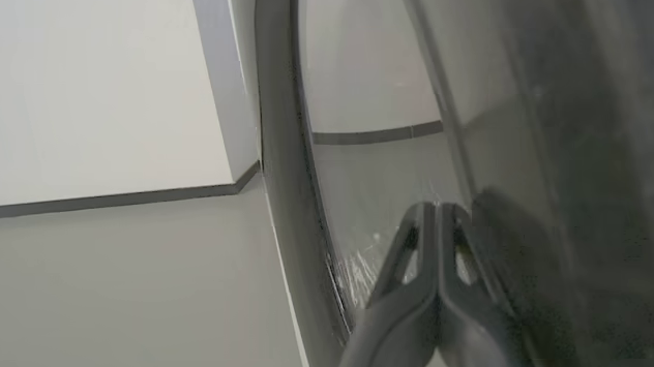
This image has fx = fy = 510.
The spot at (188, 94) sits 1.60 m from the camera.
Between the spot at (100, 46) and the spot at (94, 149), the distance is 0.30 m.
In this image, the depth of the spot at (13, 142) is roughly 1.63 m.
The spot at (212, 160) sits 1.60 m from the camera.
distance from the spot at (188, 94) to the spot at (212, 160) is roughly 0.21 m
The camera depth at the spot at (100, 46) is 1.53 m.
